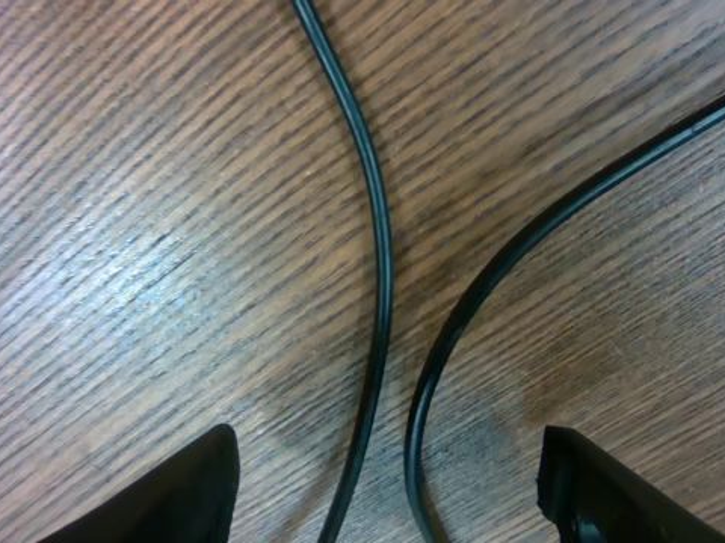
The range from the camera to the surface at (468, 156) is 3.6 inches.
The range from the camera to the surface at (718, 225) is 3.5 inches.
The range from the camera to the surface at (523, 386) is 4.0 inches.
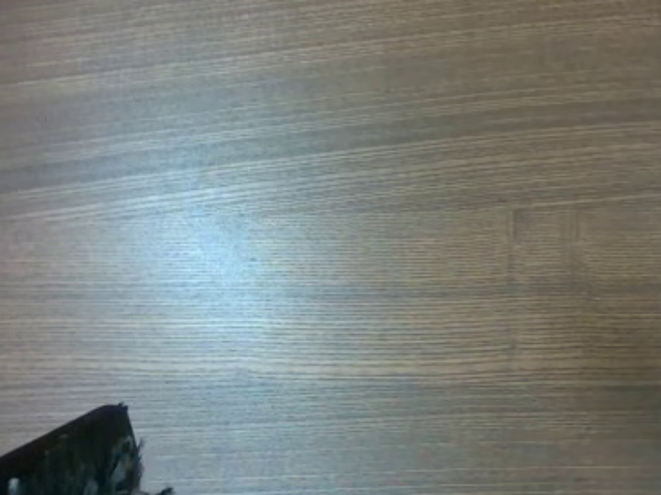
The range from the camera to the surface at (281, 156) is 14.4 inches.
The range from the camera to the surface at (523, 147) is 13.0 inches.
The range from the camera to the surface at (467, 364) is 13.1 inches.
